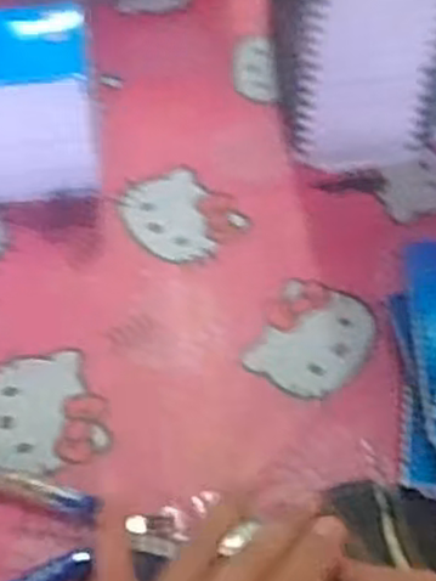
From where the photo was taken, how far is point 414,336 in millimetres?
506

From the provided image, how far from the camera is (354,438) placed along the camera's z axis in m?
0.514

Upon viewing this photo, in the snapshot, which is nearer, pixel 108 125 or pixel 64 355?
pixel 64 355

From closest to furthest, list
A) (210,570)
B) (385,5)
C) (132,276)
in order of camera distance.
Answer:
(210,570), (385,5), (132,276)

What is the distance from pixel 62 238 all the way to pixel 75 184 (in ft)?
0.130

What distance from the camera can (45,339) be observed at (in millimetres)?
554

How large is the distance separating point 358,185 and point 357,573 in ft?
0.998

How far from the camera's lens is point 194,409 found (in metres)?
0.529

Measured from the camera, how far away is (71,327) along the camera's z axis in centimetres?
55.8

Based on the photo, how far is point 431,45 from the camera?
1.840 feet

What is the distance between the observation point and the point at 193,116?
664mm

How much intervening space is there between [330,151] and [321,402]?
0.193m

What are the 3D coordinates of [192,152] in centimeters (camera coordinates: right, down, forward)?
(-1.9, -10.3, 64.3)

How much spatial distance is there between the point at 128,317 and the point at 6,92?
0.535ft

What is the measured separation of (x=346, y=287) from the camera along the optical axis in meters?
0.573

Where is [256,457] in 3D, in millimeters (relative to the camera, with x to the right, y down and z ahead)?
(23, 95, 509)

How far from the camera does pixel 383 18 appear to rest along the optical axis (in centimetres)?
53.4

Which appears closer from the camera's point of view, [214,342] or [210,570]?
[210,570]

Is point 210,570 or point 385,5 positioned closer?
point 210,570

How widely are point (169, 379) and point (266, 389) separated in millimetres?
60

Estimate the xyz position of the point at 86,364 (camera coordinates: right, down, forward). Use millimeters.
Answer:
(-80, 45, 544)

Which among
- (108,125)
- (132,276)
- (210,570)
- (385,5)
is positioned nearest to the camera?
(210,570)

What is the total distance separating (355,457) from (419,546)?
0.058 m
